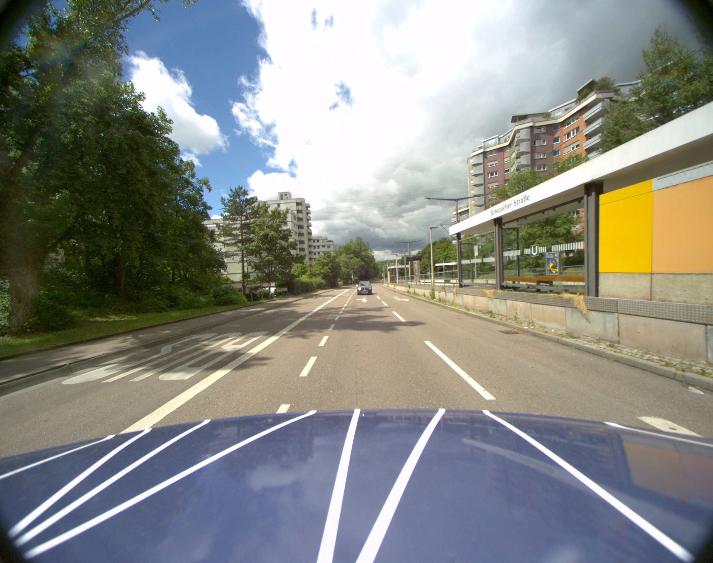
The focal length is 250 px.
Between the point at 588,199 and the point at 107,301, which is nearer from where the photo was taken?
the point at 588,199

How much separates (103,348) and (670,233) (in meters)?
12.1

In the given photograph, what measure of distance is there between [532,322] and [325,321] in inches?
288

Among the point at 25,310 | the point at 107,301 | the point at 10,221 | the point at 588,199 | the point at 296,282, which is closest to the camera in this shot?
the point at 588,199

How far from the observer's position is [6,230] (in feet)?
24.2

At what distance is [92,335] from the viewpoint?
7.81 meters

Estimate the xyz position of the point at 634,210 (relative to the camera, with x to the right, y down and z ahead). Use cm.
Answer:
(481, -129, 435)

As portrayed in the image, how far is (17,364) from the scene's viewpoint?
17.6ft

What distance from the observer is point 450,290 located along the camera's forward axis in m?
13.6

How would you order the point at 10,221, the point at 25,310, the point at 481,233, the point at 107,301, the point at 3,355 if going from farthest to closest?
the point at 107,301
the point at 481,233
the point at 25,310
the point at 10,221
the point at 3,355

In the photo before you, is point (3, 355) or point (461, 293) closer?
point (3, 355)

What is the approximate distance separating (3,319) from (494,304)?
55.3 ft

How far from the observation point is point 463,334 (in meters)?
7.33

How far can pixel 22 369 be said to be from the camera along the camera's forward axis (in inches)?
200

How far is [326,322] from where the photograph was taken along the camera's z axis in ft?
33.7

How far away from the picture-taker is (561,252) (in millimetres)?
6106

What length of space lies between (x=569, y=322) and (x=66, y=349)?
1231 cm

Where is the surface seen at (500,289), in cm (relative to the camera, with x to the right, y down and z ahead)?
(502, 16, 880)

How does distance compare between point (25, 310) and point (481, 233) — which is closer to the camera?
point (25, 310)

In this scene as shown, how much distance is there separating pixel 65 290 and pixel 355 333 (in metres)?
16.2

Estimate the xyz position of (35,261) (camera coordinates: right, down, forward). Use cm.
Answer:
(-1033, -72, 802)

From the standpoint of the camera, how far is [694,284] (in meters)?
3.65

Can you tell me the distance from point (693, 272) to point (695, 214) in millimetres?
820
